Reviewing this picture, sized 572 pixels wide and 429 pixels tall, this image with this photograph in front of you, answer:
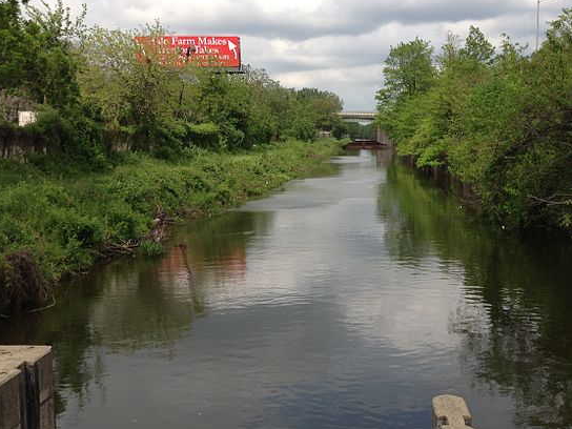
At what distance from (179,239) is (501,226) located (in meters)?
12.7

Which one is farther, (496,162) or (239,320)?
(496,162)

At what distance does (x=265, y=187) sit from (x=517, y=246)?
24600 millimetres

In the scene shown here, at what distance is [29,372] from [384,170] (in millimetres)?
63345

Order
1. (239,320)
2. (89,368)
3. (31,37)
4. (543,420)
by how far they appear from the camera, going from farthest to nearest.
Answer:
(31,37) > (239,320) > (89,368) > (543,420)

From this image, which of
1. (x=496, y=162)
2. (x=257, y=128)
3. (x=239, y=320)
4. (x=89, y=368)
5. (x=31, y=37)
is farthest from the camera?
(x=257, y=128)

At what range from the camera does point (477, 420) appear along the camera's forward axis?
1011 centimetres

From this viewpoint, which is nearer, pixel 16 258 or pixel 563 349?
pixel 563 349

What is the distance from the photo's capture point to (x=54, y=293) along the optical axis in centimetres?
1795

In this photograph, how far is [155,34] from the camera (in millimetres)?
48911

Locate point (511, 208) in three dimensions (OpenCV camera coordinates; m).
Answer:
(7.82, -0.20, 24.50)

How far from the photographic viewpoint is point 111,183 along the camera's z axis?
90.3 feet

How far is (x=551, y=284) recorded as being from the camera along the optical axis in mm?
18479

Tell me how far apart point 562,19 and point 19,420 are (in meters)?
17.2

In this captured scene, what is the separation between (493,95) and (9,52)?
19.8 m

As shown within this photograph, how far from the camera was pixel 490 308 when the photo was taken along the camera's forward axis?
16004 mm

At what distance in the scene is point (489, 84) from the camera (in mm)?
34079

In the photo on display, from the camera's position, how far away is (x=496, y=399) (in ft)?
35.8

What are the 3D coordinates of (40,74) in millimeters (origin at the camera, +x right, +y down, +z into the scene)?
(-10018, -5722, 29294)

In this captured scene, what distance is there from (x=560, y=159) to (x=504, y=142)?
272 cm

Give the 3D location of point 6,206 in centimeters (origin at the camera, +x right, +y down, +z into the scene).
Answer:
(-763, -21, 1952)

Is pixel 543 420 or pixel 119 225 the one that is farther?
pixel 119 225

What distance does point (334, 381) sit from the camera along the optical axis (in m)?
11.5
